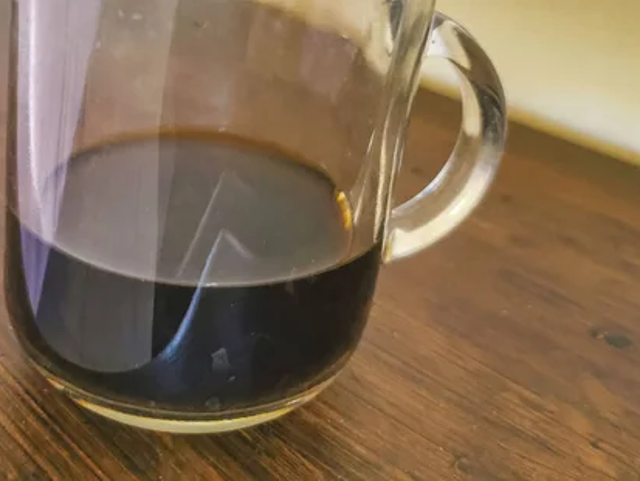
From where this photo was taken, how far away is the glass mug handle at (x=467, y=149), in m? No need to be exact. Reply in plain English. The camera is separated from the glass mug handle at (x=467, y=149) by 0.30 meters.
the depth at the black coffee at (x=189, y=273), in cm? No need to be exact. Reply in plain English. The black coffee at (x=189, y=273) appears at a camera distance of 27 centimeters.
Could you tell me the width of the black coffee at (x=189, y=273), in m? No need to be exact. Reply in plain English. The breadth of the black coffee at (x=189, y=273) is about 0.07 meters.
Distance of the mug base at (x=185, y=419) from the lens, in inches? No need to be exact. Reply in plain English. Along the camera's viewing axis, the mug base at (x=185, y=419) is 11 inches out.
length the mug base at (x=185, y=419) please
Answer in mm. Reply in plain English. Along its longest axis, the mug base at (x=185, y=419) measures 51 millimeters.
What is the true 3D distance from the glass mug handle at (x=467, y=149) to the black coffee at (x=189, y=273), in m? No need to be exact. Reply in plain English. The 3D distance between the glass mug handle at (x=467, y=149) and the black coffee at (x=189, y=273) comes to 0.07 meters.
